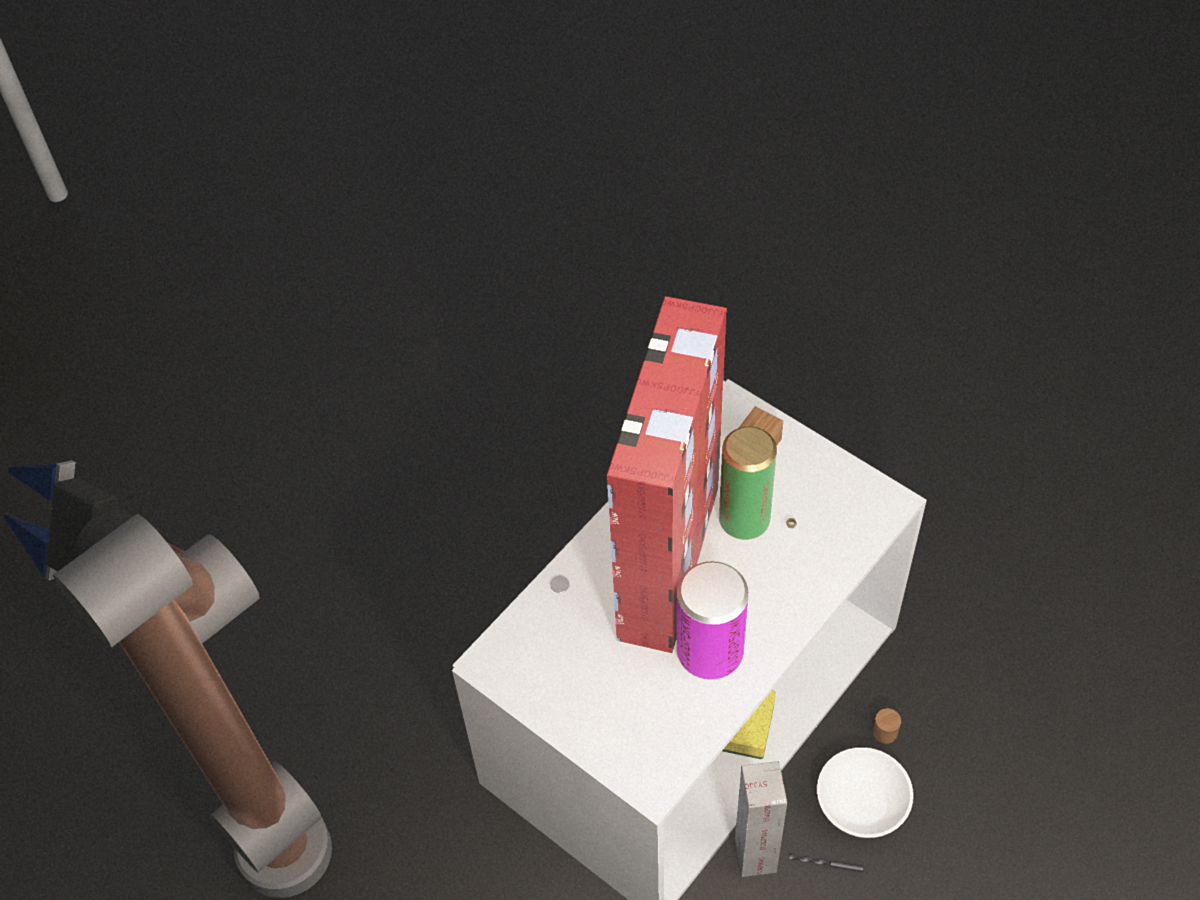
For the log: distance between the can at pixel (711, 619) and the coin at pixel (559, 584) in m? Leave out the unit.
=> 0.22
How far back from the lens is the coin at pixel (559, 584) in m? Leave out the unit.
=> 1.65
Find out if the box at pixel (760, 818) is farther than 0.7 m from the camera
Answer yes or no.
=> yes
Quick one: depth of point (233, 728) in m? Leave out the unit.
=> 1.54
